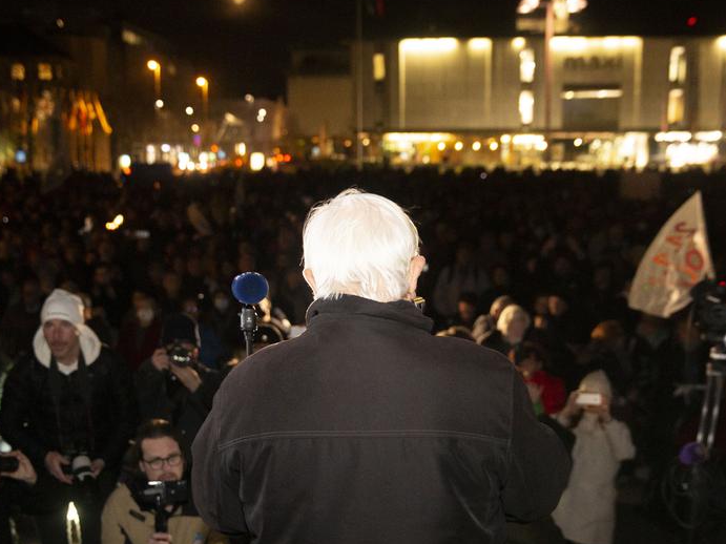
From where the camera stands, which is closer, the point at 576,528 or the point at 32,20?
the point at 576,528

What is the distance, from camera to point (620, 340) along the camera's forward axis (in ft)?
23.3

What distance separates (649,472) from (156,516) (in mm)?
4548

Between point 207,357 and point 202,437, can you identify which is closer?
point 202,437

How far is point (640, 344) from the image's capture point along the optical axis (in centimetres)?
730

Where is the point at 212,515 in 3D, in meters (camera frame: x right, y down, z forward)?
(-0.32, 0.51, 1.94)

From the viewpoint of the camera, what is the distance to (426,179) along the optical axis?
28.4m

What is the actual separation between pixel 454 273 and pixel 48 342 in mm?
6094

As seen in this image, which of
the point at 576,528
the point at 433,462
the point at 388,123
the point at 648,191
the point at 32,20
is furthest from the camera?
the point at 32,20

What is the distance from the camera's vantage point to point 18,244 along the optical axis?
11131mm

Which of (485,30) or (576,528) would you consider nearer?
(576,528)

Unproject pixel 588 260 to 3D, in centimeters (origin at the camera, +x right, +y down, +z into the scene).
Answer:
(263, -13, 1086)

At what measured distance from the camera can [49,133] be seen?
17.4 meters

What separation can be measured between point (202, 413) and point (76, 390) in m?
0.66

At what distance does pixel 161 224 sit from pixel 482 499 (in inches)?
535

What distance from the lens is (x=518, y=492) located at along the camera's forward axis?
6.21ft

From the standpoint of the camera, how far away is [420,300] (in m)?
2.02

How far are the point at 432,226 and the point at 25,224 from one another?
21.1 feet

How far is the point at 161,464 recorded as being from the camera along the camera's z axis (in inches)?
155

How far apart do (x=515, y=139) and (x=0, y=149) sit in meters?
30.4

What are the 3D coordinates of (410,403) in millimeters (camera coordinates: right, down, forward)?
(91, 255, 1793)

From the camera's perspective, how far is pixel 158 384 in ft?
17.8

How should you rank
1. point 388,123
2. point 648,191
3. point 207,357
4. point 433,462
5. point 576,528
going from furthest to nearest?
point 388,123 → point 648,191 → point 207,357 → point 576,528 → point 433,462
